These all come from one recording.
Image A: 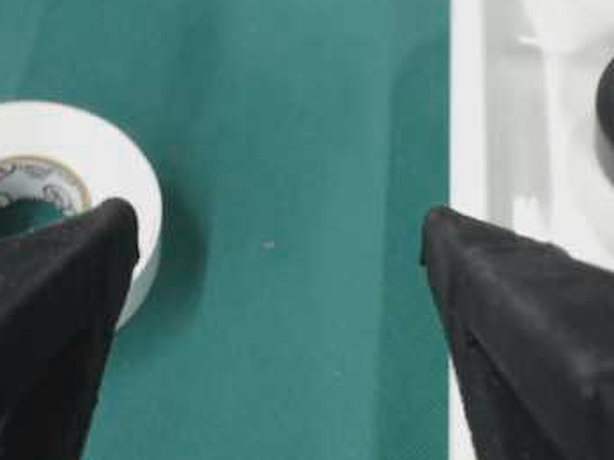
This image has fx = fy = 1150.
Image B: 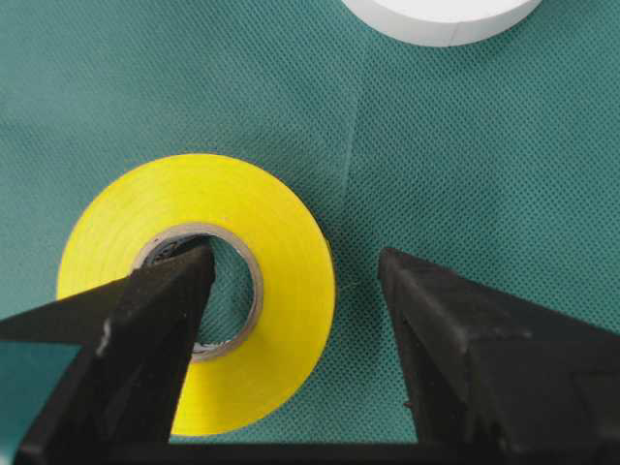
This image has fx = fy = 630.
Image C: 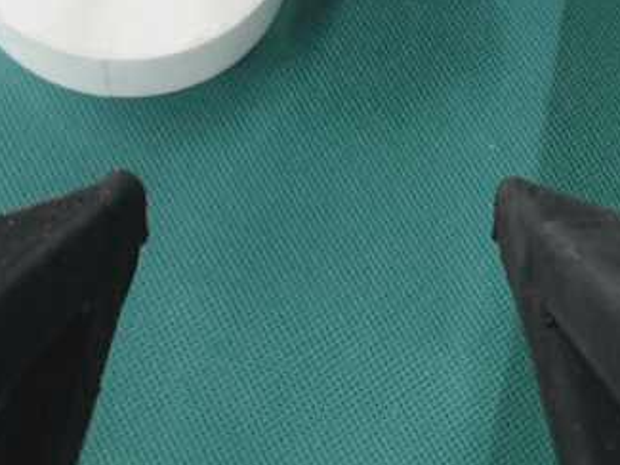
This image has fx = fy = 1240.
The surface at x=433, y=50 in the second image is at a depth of 187 millimeters.
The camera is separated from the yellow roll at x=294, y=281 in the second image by 163 millimeters.
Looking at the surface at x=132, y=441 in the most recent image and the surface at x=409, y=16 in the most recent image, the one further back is the surface at x=409, y=16 in the most recent image.
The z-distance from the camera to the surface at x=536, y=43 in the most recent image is 291 millimeters.
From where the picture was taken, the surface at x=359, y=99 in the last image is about 282 millimeters away.
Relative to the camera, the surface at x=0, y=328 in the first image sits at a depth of 101 millimeters.
